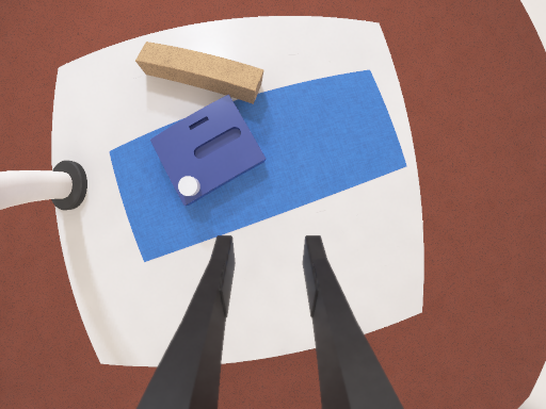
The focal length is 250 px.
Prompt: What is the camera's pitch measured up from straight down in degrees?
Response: 7

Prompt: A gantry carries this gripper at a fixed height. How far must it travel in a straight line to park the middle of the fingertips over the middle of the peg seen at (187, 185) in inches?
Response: 3.8

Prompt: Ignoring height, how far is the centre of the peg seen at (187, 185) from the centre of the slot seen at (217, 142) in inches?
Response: 2.9

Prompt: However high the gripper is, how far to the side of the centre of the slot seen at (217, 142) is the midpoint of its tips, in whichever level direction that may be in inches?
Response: 4.5

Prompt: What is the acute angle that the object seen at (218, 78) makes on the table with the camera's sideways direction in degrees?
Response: 19

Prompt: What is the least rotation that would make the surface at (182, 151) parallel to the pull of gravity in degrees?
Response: 90

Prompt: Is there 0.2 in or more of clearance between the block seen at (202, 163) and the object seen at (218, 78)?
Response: yes

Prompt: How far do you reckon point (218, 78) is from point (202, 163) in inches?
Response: 5.1

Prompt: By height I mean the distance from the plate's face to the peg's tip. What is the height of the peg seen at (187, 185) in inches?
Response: 0.9

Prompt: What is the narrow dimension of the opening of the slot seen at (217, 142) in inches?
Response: 0.7

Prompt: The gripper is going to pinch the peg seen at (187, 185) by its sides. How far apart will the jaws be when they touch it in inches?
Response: 1.1

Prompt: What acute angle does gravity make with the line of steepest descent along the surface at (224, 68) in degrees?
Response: 90

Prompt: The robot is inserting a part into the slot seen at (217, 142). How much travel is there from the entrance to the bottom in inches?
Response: 0.4

